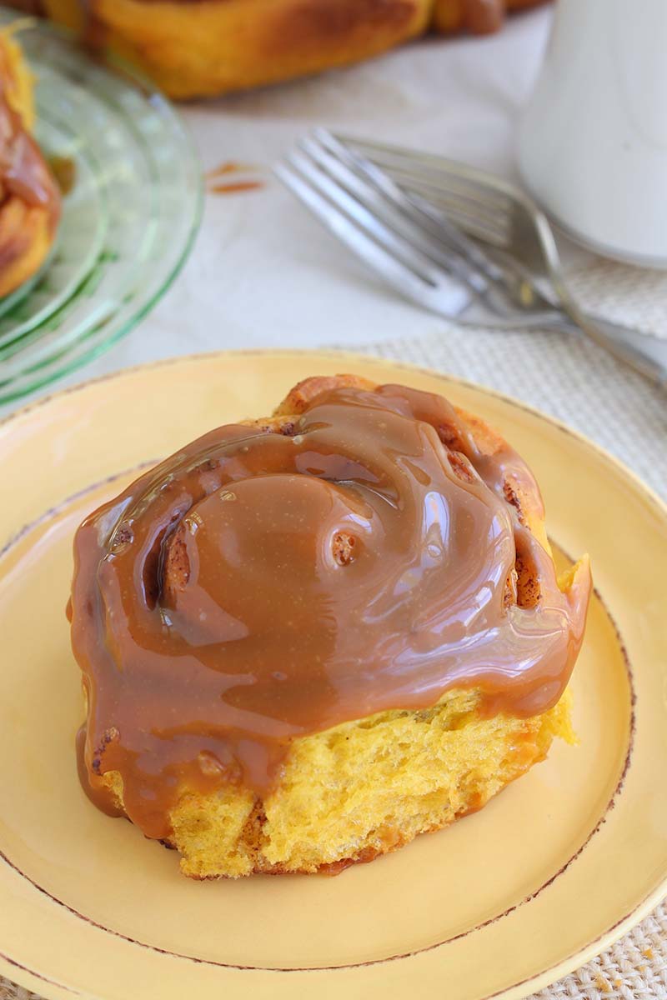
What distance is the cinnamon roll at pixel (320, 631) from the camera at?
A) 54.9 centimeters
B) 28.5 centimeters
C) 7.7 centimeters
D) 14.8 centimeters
B)
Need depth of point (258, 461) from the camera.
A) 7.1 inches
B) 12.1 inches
B)
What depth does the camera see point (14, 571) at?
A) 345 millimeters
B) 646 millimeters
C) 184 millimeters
A)
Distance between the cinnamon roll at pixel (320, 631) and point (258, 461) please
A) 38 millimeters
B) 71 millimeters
A)
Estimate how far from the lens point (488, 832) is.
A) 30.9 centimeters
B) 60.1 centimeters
A)
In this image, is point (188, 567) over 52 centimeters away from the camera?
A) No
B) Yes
A)
